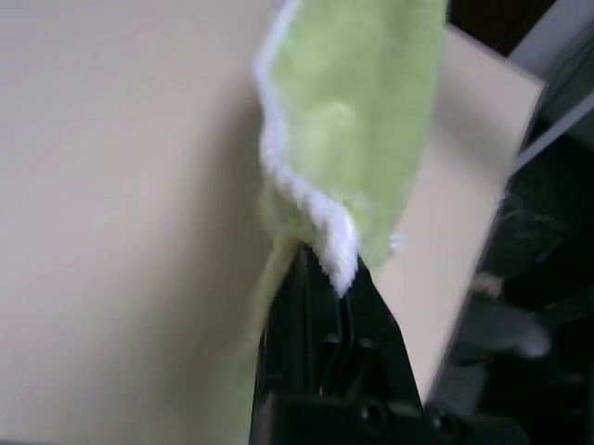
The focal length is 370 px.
- Relative to the spot at (448, 429), how far back does the spot at (274, 348) sit? Round it. Use a full sentence.
- In this image, the spot at (274, 348) is behind the spot at (448, 429) by roughly 2 cm.
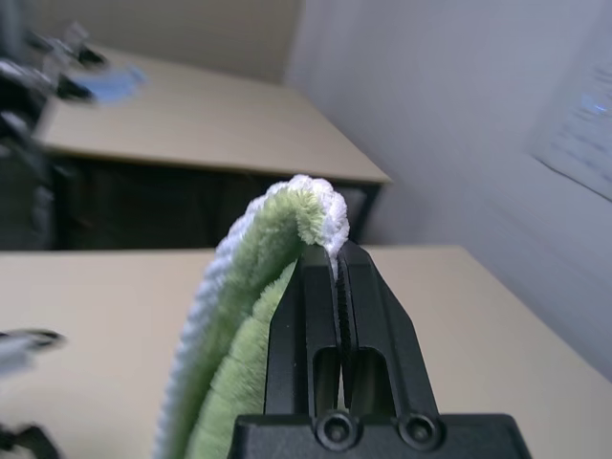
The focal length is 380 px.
- Relative to the spot at (589, 241), how far back does the spot at (512, 28) sit? Round it. Use a full sentence.
- In this image, the spot at (512, 28) is behind the spot at (589, 241) by roughly 20 cm.
